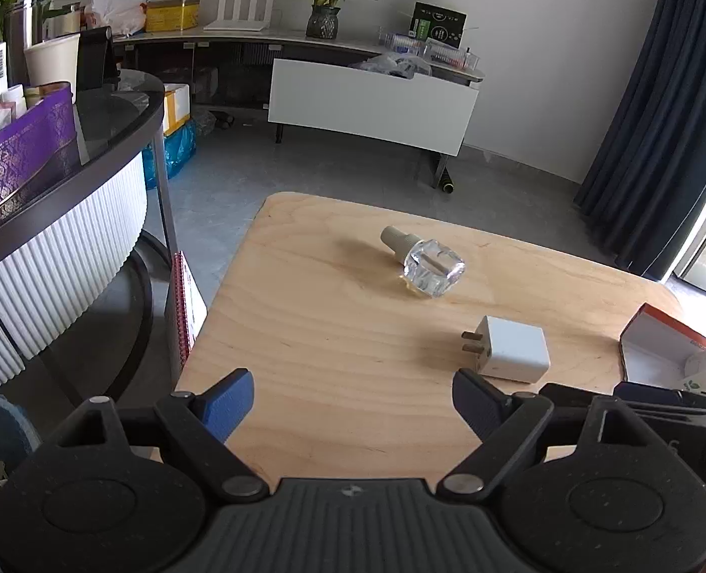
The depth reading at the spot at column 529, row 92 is 126.0 cm.
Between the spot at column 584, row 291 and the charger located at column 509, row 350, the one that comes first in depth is the charger located at column 509, row 350.
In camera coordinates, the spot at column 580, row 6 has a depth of 94.5 cm.
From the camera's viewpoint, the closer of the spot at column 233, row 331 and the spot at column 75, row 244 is the spot at column 233, row 331.
